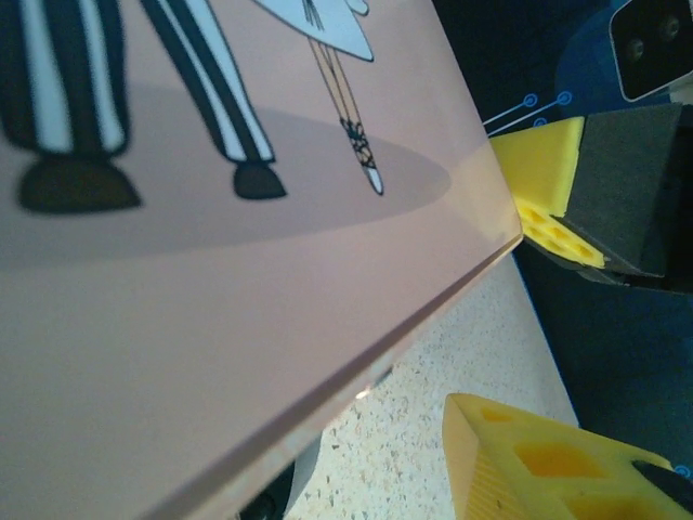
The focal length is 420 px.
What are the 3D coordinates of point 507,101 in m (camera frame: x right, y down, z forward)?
(0.231, -0.227, 0.602)

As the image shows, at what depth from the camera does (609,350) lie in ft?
1.884

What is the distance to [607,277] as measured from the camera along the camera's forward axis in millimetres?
168

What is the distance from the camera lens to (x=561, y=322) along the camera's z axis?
1.970 feet

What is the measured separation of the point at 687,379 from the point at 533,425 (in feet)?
2.056

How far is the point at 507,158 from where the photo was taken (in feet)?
0.510

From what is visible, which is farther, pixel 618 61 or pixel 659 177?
pixel 618 61

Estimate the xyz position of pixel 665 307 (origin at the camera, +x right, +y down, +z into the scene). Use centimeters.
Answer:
(41.1, 6.1, 53.8)

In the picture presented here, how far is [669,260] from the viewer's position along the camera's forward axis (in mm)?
149

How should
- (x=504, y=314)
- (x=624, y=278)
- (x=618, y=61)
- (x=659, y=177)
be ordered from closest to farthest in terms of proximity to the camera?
(x=659, y=177)
(x=624, y=278)
(x=618, y=61)
(x=504, y=314)

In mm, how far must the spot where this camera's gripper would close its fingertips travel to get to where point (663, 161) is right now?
136

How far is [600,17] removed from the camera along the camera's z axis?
536mm

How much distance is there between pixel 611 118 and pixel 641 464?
121 mm

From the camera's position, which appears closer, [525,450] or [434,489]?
[525,450]

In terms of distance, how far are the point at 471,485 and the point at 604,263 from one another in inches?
4.56

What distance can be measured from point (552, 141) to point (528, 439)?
0.365 ft

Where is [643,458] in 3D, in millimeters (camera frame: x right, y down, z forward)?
(45, 30, 63)

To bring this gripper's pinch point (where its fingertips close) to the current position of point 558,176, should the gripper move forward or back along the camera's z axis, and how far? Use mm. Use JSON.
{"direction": "forward", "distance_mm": 50}

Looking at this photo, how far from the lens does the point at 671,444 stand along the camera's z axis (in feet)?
1.806

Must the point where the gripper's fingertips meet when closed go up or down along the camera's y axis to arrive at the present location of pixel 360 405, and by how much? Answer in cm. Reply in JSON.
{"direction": "down", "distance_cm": 2.8}

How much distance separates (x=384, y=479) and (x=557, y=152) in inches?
5.69

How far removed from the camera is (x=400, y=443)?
195 mm

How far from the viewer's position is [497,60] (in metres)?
0.602

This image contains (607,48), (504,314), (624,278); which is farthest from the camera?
(607,48)

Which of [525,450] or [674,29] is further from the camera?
[674,29]

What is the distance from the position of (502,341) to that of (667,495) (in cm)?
35.2

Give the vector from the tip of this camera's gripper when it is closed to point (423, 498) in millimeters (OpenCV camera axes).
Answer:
(35, 77, 102)
